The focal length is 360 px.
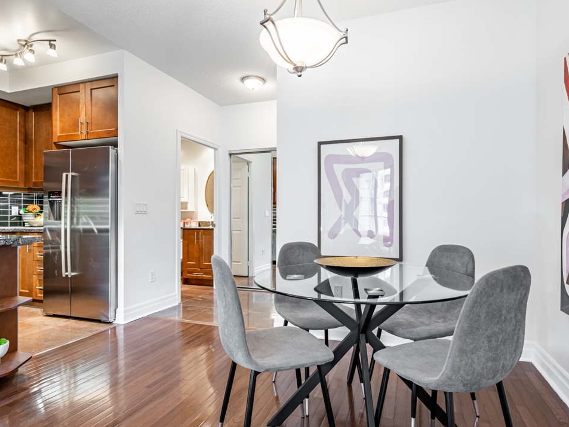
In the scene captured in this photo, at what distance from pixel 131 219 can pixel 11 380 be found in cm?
173

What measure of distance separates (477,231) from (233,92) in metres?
3.50

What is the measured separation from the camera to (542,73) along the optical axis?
7.99 feet

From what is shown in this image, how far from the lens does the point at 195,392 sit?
7.15 ft

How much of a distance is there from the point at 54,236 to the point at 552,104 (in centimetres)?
457

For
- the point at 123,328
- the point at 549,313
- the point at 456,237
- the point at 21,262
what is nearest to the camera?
the point at 549,313

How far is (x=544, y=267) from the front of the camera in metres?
2.37

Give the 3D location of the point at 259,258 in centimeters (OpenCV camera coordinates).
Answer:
(-42, 79, 637)

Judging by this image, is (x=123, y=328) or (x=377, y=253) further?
(x=123, y=328)

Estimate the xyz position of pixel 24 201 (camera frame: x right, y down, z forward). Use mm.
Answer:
(-3467, -155, 5108)

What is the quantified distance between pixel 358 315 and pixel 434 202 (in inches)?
58.8

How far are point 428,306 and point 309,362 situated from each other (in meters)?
1.05

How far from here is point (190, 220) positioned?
629 cm

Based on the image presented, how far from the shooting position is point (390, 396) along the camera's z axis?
2087 mm

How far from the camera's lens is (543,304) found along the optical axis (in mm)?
2403

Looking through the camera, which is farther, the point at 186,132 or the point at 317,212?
the point at 186,132

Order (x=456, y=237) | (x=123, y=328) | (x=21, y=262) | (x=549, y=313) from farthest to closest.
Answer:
(x=21, y=262) > (x=123, y=328) > (x=456, y=237) > (x=549, y=313)

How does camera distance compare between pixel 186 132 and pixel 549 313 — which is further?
pixel 186 132

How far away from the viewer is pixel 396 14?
2969mm

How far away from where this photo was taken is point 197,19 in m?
3.15

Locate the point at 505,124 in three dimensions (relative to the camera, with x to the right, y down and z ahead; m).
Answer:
(1.66, -0.67, 2.63)

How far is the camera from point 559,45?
216 centimetres

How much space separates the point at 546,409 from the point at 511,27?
259 centimetres
